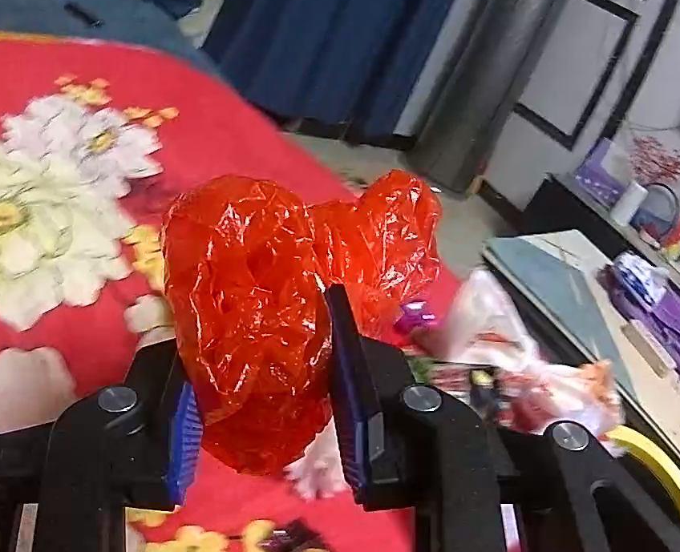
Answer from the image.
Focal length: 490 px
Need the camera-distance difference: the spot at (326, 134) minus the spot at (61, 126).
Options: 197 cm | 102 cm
197 cm
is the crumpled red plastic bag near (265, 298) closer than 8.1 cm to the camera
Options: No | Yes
No
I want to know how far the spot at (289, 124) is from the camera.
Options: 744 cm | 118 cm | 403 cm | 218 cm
218 cm
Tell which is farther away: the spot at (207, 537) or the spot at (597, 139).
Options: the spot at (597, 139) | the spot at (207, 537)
the spot at (597, 139)
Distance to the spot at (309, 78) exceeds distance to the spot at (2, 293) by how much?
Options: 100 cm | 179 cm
179 cm
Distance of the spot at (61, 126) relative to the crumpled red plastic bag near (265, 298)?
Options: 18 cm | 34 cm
34 cm
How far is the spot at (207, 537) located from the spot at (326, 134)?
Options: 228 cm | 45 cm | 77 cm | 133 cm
228 cm
